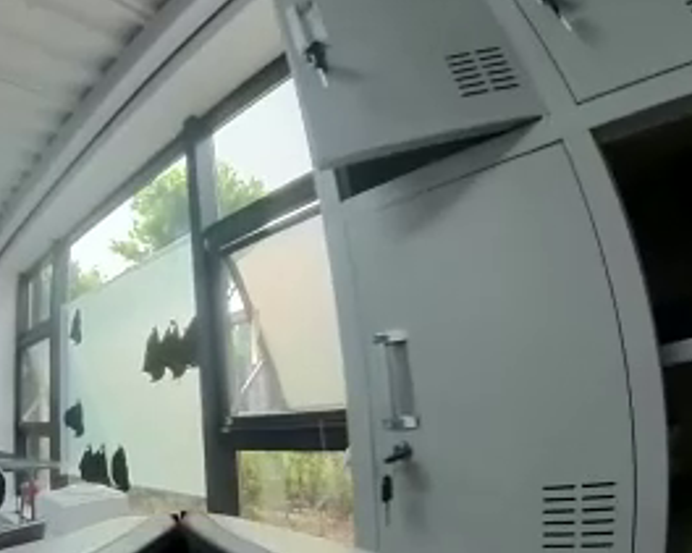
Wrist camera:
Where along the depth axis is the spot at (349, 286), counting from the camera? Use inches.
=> I'd say 20.0 inches.
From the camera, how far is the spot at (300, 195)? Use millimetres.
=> Estimated at 1507 millimetres.
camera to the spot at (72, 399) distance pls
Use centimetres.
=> Looks like 215.1 centimetres.
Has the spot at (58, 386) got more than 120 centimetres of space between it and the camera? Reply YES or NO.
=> YES
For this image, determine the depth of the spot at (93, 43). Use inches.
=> 60.9 inches from the camera.
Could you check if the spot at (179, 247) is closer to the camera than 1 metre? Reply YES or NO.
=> NO
